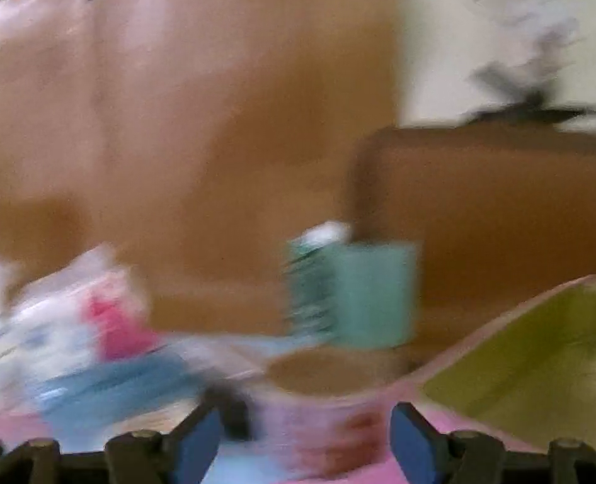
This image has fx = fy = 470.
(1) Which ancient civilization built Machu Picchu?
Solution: The Inca
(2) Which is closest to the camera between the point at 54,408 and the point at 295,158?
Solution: The point at 54,408
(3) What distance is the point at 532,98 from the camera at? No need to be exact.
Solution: 465 mm
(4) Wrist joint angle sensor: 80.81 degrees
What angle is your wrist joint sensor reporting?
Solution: 80.81 degrees
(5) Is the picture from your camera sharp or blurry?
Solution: The picture is blurry, with what looks like motion blur across the scene.
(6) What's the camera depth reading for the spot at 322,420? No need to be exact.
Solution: 240 mm
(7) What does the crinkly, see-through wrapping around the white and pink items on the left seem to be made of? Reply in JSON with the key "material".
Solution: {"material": "plastic"}
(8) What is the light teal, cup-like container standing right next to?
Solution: It is standing right next to a darker green patterned item with a white top.
